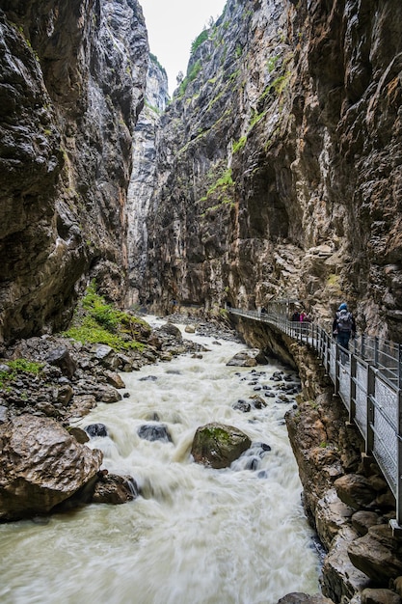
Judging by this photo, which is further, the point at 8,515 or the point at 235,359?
the point at 235,359

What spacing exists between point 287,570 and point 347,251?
451 inches

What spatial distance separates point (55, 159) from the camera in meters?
11.8

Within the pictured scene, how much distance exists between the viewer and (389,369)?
17.6ft

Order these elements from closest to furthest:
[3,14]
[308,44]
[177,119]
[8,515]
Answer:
[8,515] < [3,14] < [308,44] < [177,119]

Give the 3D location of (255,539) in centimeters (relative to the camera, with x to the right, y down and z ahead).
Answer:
(106, 458, 632)

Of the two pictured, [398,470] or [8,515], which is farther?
[8,515]

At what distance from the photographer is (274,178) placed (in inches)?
955

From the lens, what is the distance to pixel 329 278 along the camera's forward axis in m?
14.6

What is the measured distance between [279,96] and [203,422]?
2380cm

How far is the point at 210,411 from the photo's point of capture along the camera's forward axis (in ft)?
38.6

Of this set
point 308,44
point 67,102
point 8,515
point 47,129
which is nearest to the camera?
point 8,515

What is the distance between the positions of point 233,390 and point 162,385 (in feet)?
10.3

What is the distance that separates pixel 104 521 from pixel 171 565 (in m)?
1.63

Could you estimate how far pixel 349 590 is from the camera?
3629 millimetres

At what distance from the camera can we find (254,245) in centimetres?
2738

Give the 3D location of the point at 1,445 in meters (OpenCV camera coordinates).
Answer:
(-4.01, 2.87, 6.58)

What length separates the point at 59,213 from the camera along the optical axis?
15781mm

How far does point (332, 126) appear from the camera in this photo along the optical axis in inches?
533

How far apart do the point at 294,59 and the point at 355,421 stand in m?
23.5

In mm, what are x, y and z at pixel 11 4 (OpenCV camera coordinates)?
(-5887, -9218, 10156)

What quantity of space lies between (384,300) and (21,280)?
39.7 ft

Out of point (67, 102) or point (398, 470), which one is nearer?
point (398, 470)
